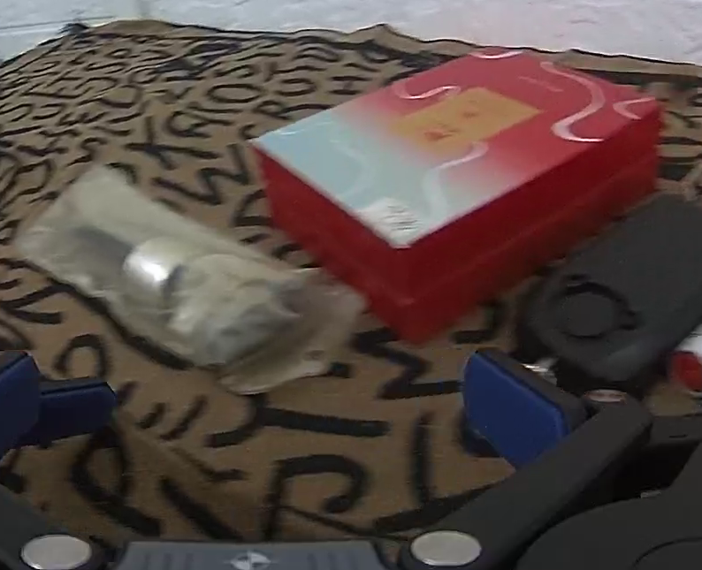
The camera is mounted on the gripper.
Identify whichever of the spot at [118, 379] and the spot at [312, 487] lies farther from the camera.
the spot at [118, 379]
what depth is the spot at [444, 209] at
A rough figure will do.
180 mm
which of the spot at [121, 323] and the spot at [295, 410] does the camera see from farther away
the spot at [121, 323]
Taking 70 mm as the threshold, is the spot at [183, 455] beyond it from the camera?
yes
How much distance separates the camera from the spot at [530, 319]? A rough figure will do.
174 mm
